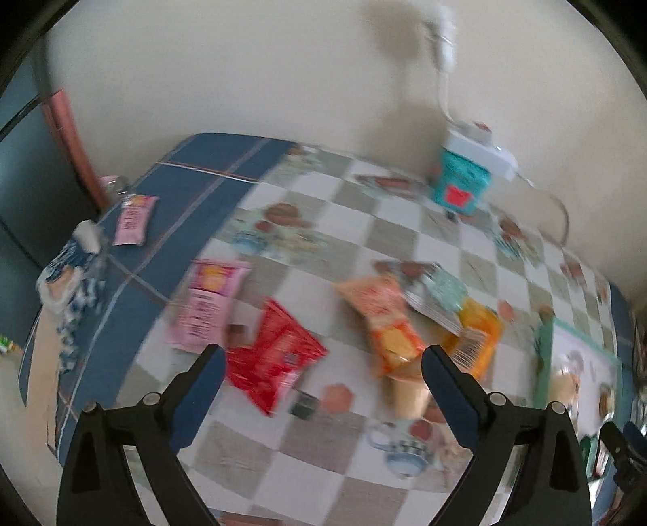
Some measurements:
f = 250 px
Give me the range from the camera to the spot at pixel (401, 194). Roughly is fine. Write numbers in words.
Thirty-seven centimetres

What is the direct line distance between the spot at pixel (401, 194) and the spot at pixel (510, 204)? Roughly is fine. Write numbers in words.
Twenty-three centimetres

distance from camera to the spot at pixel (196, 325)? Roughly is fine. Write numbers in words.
Twenty-one centimetres

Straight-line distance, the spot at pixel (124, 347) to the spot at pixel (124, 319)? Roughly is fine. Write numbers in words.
Four centimetres

